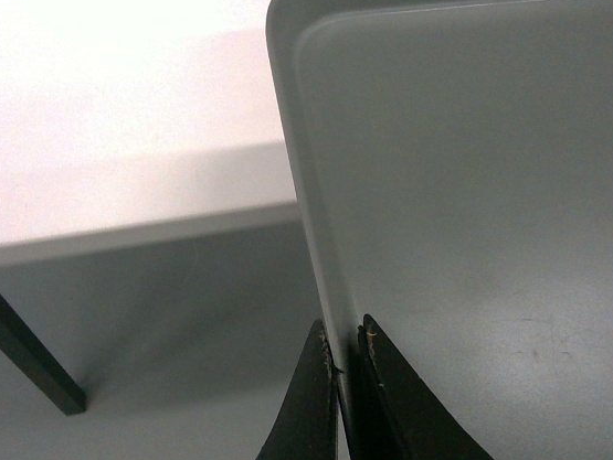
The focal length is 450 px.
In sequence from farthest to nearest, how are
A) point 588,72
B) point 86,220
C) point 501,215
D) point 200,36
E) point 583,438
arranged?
point 200,36, point 86,220, point 588,72, point 501,215, point 583,438

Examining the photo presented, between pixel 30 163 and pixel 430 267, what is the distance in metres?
0.221

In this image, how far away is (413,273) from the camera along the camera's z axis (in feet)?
0.367

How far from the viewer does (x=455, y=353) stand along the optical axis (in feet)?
0.335

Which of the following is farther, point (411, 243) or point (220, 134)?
point (220, 134)

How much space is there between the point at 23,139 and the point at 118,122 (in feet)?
0.169

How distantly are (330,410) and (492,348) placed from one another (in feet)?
0.166

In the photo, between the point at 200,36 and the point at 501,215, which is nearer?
the point at 501,215

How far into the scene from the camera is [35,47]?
28.2cm

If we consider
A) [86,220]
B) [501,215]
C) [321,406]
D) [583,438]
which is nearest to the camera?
[321,406]

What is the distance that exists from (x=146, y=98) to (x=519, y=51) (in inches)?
7.89

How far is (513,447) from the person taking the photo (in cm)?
9.3

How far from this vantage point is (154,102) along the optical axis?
26.0 cm

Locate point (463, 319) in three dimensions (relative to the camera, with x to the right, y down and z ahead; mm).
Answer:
(37, 21, 106)

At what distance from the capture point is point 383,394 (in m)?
0.075

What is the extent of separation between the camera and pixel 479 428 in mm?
94

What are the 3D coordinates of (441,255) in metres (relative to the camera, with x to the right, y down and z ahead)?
(0.034, 0.006, 0.115)

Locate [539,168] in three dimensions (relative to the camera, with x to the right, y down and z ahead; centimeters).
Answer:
(6.7, -1.8, 12.8)

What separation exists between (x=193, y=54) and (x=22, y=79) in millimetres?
103

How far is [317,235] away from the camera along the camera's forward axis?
4.23 inches

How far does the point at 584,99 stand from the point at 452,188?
5.8 centimetres

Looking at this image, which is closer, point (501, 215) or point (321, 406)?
point (321, 406)

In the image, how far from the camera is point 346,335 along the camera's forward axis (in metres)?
0.092
